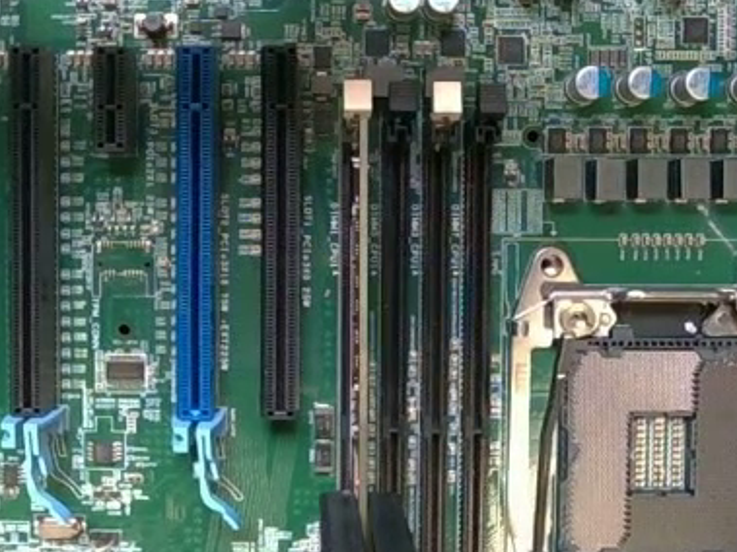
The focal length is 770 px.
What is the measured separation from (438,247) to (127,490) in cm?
10.0

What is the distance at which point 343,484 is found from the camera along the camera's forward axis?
19.7 centimetres

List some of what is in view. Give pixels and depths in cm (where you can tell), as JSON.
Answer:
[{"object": "ram", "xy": [360, 319]}, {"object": "open CPU socket", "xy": [664, 436], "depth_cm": 20.1}]

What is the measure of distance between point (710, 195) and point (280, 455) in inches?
4.90

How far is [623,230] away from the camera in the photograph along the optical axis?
0.197 metres

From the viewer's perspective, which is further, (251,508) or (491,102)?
(251,508)

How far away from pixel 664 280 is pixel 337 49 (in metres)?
0.101

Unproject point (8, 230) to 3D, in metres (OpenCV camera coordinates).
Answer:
(-0.091, -0.011, 0.185)

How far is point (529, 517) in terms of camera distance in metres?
0.200

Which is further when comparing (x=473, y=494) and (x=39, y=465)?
(x=473, y=494)

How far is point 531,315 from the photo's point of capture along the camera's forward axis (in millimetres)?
197

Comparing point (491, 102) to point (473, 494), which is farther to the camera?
point (473, 494)

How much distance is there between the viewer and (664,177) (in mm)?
193

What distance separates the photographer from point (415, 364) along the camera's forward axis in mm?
195

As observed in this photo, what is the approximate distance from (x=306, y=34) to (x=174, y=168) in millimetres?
47

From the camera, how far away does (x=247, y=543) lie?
0.197 m

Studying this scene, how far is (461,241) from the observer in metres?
0.194

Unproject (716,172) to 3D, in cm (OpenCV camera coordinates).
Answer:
(8.6, -2.6, 19.5)
